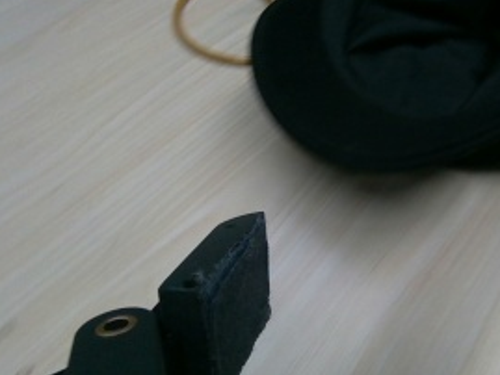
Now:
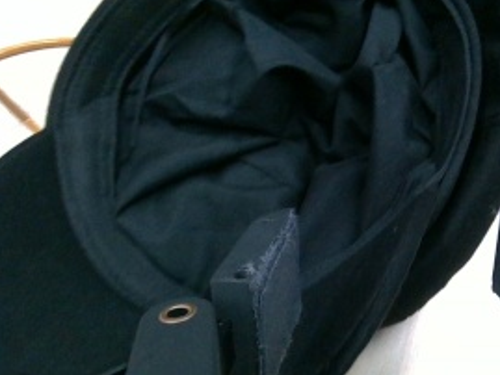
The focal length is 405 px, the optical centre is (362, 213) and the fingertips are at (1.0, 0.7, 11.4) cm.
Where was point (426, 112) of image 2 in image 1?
out of view
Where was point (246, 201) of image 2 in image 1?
[445, 61]
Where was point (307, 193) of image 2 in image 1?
[494, 65]
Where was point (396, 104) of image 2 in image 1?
out of view
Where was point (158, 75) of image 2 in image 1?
out of view
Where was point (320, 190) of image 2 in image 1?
out of view
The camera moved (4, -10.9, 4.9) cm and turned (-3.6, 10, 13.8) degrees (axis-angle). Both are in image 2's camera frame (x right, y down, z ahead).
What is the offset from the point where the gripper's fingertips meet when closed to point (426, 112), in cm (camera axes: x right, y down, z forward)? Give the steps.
Match in image 1: out of view, so can't triangulate
Depth ≈ 18.9 cm
Right of the camera = (x − centre x) × depth ÷ focal length = (426 − 362) × 18.9 ÷ 405 = 3.0 cm
Down from the camera = (y − centre y) × depth ÷ focal length = (112 − 213) × 18.9 ÷ 405 = -4.7 cm
Offset = (right, down, depth) − fingertips = (3.0, -4.7, 18.9) − (1.0, 0.7, 11.4) = (2.0, -5.4, 7.5) cm
Between the fingers? no
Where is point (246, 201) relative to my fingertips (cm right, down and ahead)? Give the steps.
Match in image 1: (445, 61)
Lens distortion: small
Without the rotation = (445, 61) rotated by (3.6, -10, -13.8) degrees = (333, 26)
Shift in y = 26 − 201 = -175 px
Pixels from centre = 26 − 213 = -187 px
Depth = (focal length × move down − pixels from centre × move ahead) ÷ shift = (405 × (-10.9) − (-187) × 4.9) ÷ (-175) = (-4414.5 − (-916.3)) ÷ (-175) = -3498.2 ÷ (-175) = 20.0 cm
Right of the camera = (x − centre x) × depth ÷ focal length = (246 − 362) × 20.0 ÷ 405 = -5.7 cm
Down from the camera = (y − centre y) × depth ÷ focal length = (201 − 213) × 20.0 ÷ 405 = -0.6 cm
Offset = (right, down, depth) − fingertips = (-5.7, -0.6, 20.0) − (1.0, 0.7, 11.4) = (-6.7, -1.3, 8.6) cm
Between the fingers? no
